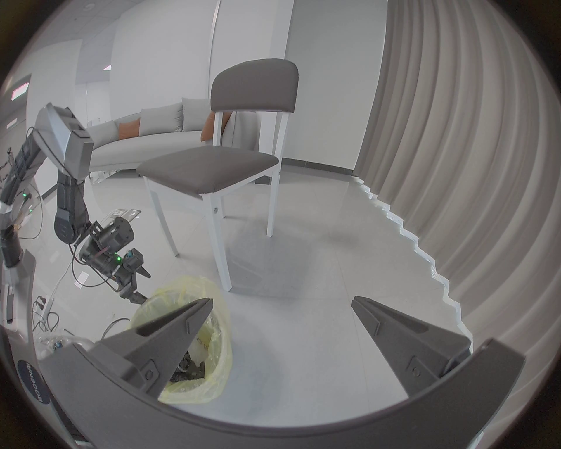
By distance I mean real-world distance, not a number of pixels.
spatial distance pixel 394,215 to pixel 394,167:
45 centimeters
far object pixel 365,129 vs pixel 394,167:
Pixel 365,129
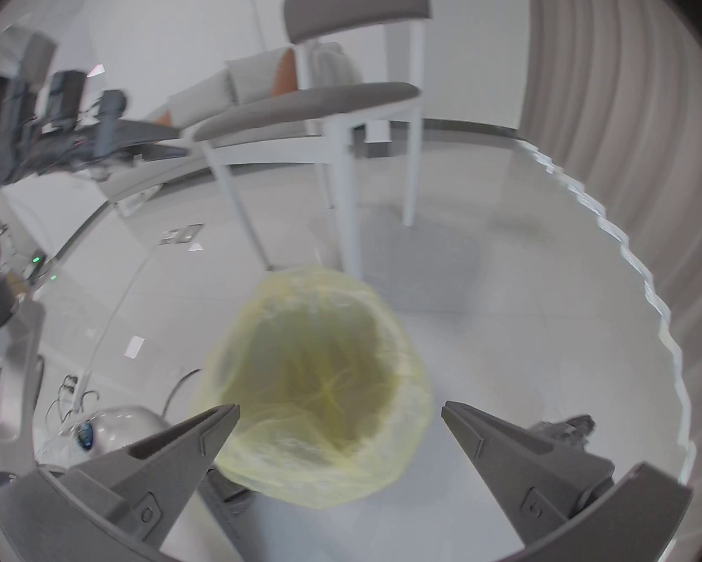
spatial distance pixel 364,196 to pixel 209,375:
86 centimeters
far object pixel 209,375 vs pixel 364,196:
Pixel 364,196
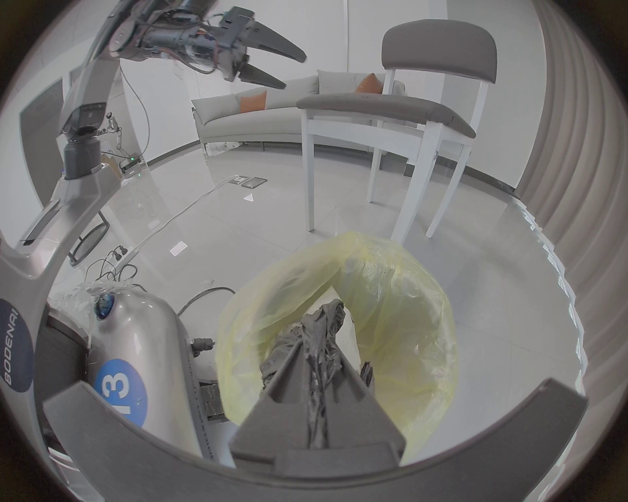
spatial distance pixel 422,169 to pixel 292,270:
25 centimeters
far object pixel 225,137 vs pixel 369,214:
Pixel 225,137
